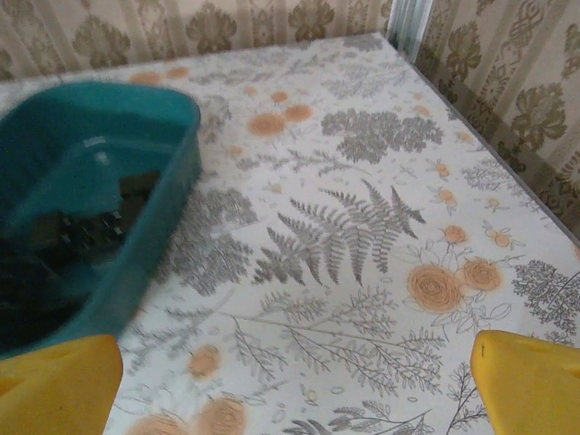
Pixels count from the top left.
**Question:** what is distance of the surface at (310,51) to the camera
Report lengths in mm. Answer in a sentence.
**Answer:** That's 490 millimetres.

**Question:** Tell which is farther away: the surface at (109,183) or the surface at (264,317). Answer in a sentence.
**Answer:** I think the surface at (109,183).

**Question:** The surface at (225,344) — depth? Report lengths in mm. Tell me briefly.
**Answer:** Somewhere near 242 millimetres.

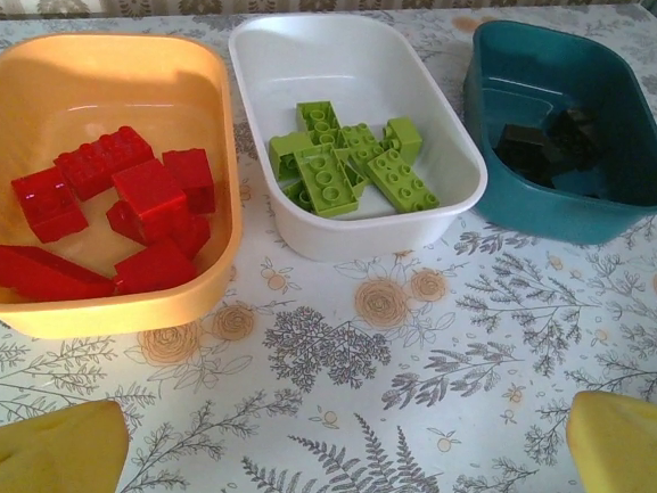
**Question:** what is distance of the surface at (202,85) to the camera
Report lengths in mm. Answer in a sentence.
**Answer:** That's 387 millimetres.

**Question:** Tell which is farther away: the surface at (117,50) or the surface at (526,14). Answer in a sentence.
**Answer:** I think the surface at (526,14).

**Question:** The surface at (506,459) — depth? Report lengths in mm. Tell me briefly.
**Answer:** Somewhere near 272 millimetres.

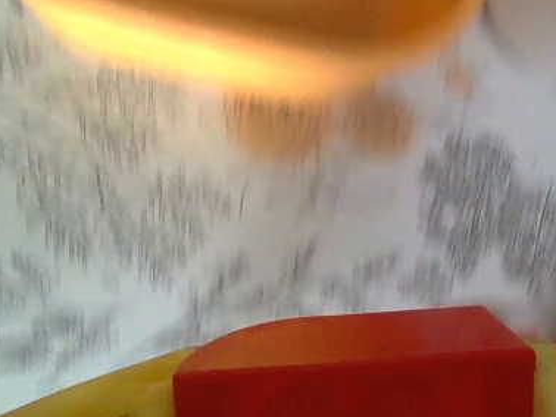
**Question:** what is distance of the surface at (228,234) to the camera
Report lengths in mm. Answer in a sentence.
**Answer:** That's 210 millimetres.

**Question:** The surface at (405,137) — depth? Report lengths in mm. Tell me briefly.
**Answer:** Somewhere near 226 millimetres.

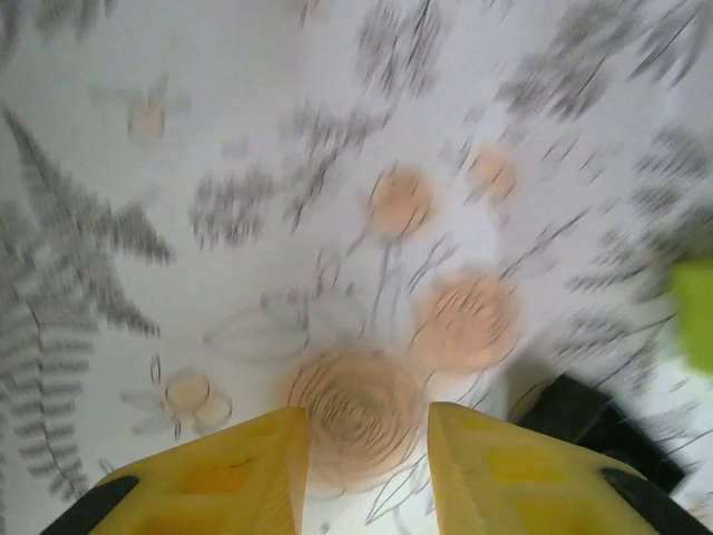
**Question:** what is distance of the surface at (679,126) to the camera
Report lengths in mm. Answer in a sentence.
**Answer:** That's 127 millimetres.

**Question:** The surface at (233,89) — depth? Report lengths in mm. Tell me briefly.
**Answer:** Somewhere near 107 millimetres.

